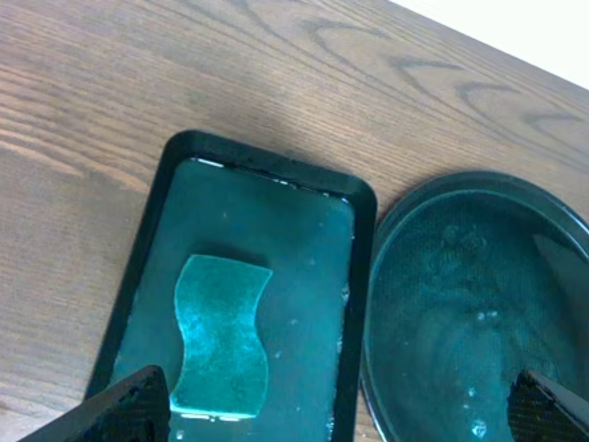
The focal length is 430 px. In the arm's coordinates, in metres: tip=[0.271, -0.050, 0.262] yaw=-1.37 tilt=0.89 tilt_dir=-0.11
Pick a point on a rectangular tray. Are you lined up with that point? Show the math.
Rectangular tray: pixel (344, 438)
Spot straight below the gripper: (216, 401)
Error right in the picture ≈ 0.102 m
Error up in the picture ≈ -0.026 m
Picture right, in the arm's axes = (cos(yaw), sin(yaw)) = (cos(-1.37), sin(-1.37)) = (0.199, -0.980)
Picture up, in the arm's axes = (-sin(yaw), cos(yaw)) = (0.980, 0.199)
Move = error right × picture right + error up × picture up = 0.102 × (0.199, -0.980) + (-0.026) × (0.980, 0.199) = (-0.005, -0.105) m
Target = tip + move = (0.271, -0.050) + (-0.005, -0.105) = (0.266, -0.155) m
Length of the move = √((-0.005)² + (-0.105)²) = 0.105 m
Lined up (within 0.02 m)? 0.105 ≥ 0.02, so no
